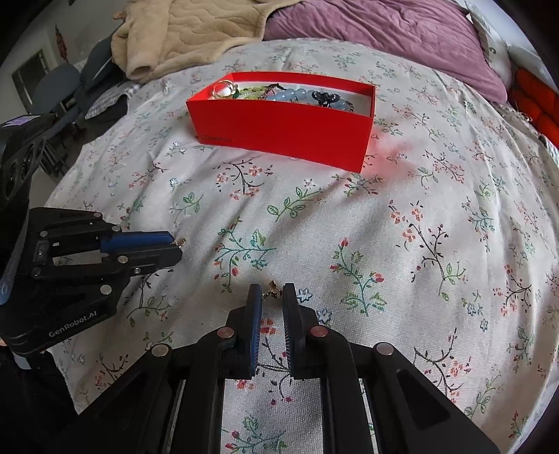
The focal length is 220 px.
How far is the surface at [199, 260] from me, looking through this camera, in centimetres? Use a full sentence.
In camera coordinates, the surface at [199, 260] has a depth of 14.5 centimetres.

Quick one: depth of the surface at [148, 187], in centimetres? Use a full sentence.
In camera coordinates, the surface at [148, 187] has a depth of 18.6 centimetres.

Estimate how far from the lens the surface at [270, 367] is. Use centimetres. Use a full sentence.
From the lens, the surface at [270, 367] is about 10.1 centimetres away.

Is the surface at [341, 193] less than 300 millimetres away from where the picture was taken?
yes

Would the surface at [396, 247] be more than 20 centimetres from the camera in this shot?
no

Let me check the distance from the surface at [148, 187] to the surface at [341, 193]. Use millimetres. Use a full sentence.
The direct distance between the surface at [148, 187] and the surface at [341, 193] works out to 181 millimetres.

